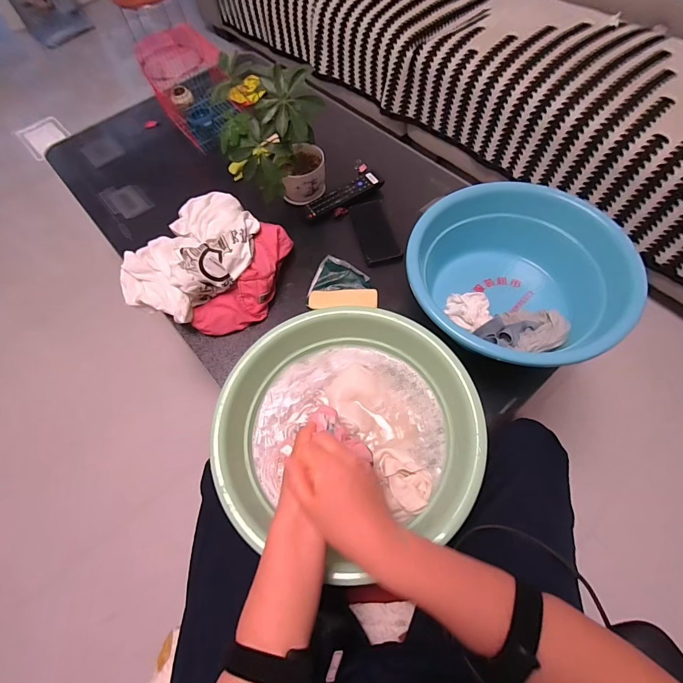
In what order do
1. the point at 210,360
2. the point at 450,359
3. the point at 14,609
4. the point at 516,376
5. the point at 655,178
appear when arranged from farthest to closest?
1. the point at 14,609
2. the point at 655,178
3. the point at 210,360
4. the point at 516,376
5. the point at 450,359

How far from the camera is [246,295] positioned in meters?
0.681

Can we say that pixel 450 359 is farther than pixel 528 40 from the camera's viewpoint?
No

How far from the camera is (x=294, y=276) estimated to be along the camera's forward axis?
0.771 metres

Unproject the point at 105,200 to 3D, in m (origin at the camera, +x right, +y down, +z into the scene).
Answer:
(-0.587, -0.350, 0.903)

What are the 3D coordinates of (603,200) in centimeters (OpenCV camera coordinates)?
(74.7, -40.3, 103.7)

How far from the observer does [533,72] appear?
105.5 cm

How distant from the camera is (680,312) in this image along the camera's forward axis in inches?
44.04

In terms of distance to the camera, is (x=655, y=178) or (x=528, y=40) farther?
(x=528, y=40)

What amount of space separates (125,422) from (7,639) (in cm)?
91.7

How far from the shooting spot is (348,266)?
27.81 inches

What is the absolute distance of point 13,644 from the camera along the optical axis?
1.481 meters

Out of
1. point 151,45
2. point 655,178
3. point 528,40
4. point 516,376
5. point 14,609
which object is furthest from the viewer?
point 151,45

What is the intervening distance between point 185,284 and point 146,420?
1.629m

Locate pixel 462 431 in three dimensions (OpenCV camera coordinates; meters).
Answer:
(0.161, 0.120, 0.482)

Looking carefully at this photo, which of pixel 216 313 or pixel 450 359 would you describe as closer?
pixel 450 359

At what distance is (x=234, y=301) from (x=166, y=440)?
161.7cm

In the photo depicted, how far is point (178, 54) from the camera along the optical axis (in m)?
1.727

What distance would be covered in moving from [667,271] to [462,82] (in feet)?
2.760

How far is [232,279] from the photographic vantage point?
66.3 centimetres

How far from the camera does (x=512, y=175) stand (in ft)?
3.925

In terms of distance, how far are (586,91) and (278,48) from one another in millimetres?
1377

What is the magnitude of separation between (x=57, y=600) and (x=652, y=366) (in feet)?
8.742
